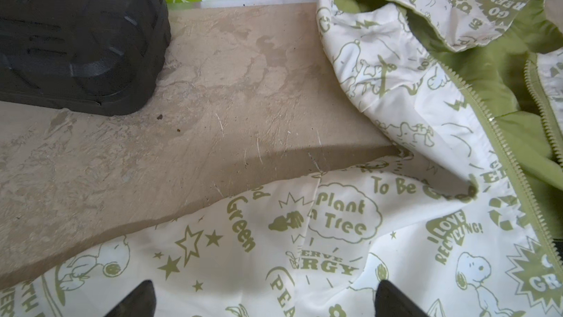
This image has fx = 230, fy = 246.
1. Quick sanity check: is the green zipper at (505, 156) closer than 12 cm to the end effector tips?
No
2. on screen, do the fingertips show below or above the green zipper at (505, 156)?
Below
